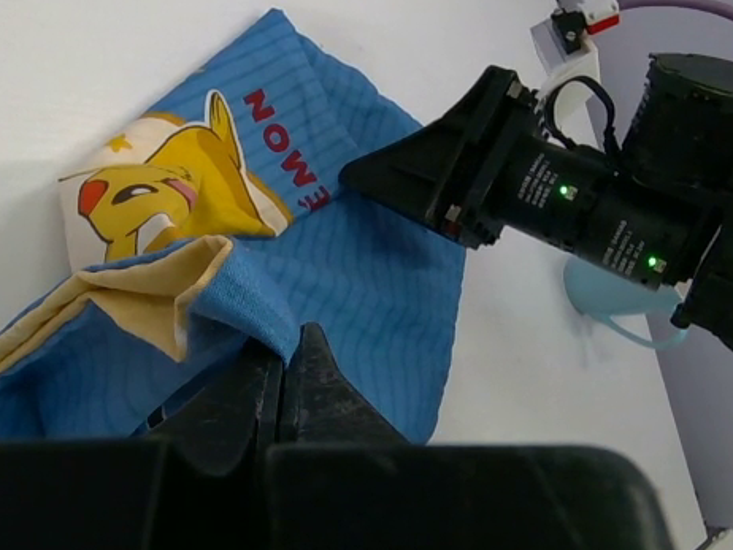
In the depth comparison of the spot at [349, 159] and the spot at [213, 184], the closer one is the spot at [213, 184].
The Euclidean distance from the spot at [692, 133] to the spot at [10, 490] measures 33.9 cm.
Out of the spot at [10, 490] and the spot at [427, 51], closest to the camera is the spot at [10, 490].
